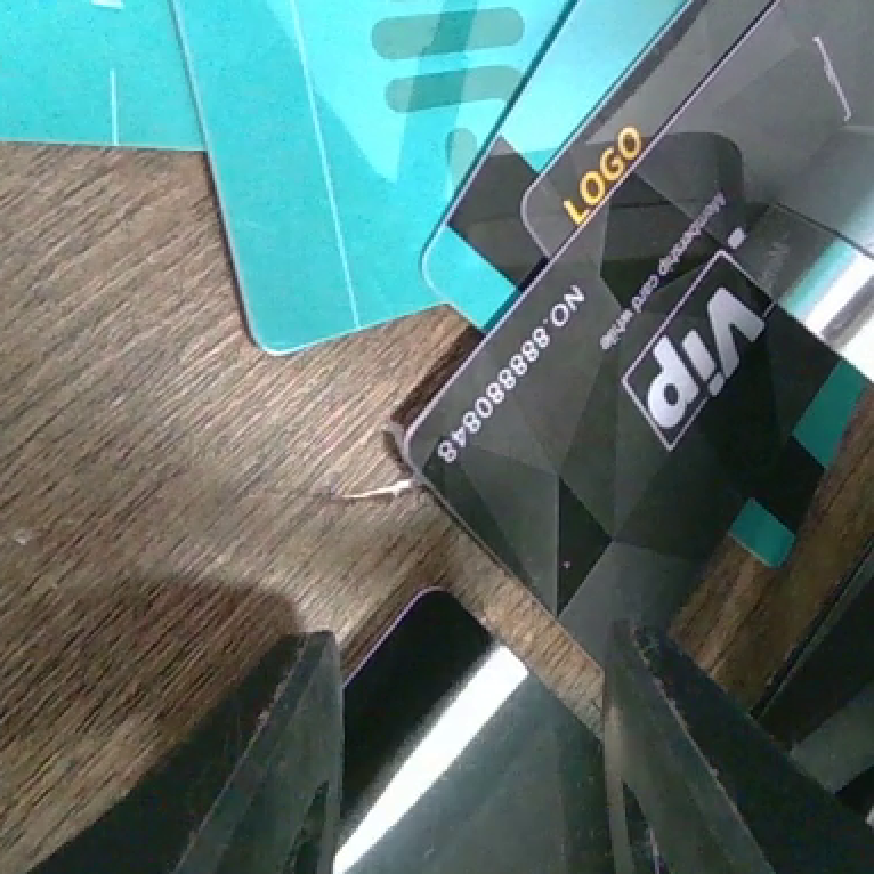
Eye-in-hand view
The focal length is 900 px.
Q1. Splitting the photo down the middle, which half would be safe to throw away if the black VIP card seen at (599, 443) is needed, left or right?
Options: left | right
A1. left

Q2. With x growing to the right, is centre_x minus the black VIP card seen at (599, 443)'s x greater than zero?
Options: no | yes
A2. no

